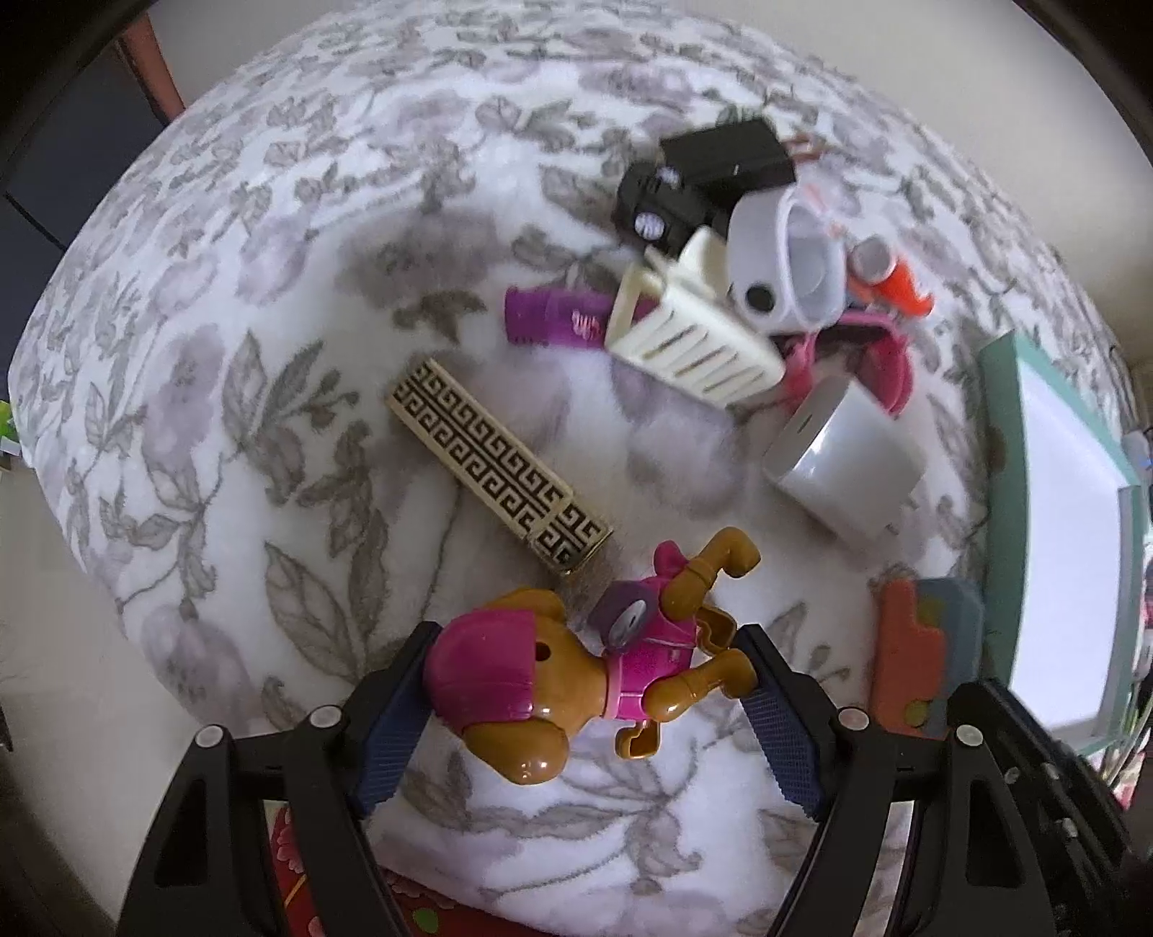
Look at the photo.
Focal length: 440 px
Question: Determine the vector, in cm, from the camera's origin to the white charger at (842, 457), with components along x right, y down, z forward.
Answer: [7.7, -1.5, 11.6]

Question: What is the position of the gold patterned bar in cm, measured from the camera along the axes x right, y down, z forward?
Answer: [-1.4, -0.1, 12.3]

